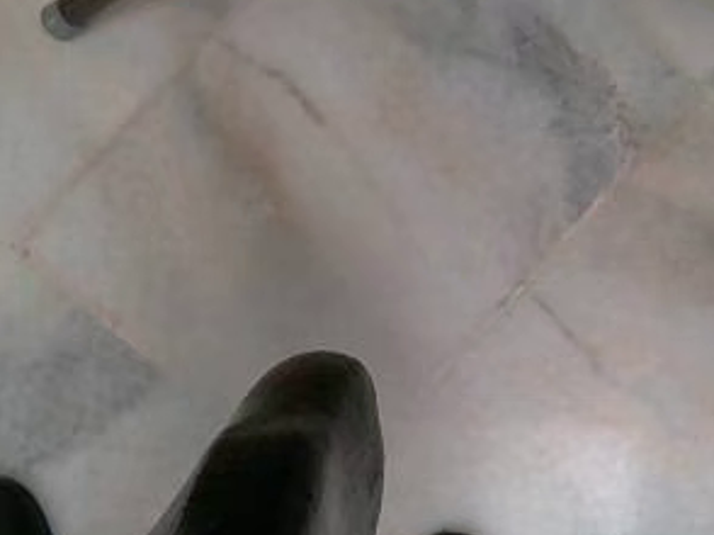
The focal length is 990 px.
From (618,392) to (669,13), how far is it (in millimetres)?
277

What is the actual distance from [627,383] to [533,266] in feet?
0.34

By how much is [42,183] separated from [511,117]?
330 mm

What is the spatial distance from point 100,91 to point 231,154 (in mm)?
105

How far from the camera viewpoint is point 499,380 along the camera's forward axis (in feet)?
2.15

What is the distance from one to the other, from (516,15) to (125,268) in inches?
12.91

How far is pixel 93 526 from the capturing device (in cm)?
65.7

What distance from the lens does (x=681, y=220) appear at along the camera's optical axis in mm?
665

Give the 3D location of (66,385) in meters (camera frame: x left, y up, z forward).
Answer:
(0.193, -0.080, 0.679)

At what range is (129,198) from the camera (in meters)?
0.70

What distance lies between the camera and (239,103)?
27.96 inches

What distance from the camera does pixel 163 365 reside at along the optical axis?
0.68 m

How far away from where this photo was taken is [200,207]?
69.7cm

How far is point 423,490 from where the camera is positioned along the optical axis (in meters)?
0.64

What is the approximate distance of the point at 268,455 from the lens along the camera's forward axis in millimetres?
74

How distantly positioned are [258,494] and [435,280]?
606 mm

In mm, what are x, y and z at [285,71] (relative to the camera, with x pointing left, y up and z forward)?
(49, 138, 712)

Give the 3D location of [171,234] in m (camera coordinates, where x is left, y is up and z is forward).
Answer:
(0.126, 0.021, 0.695)
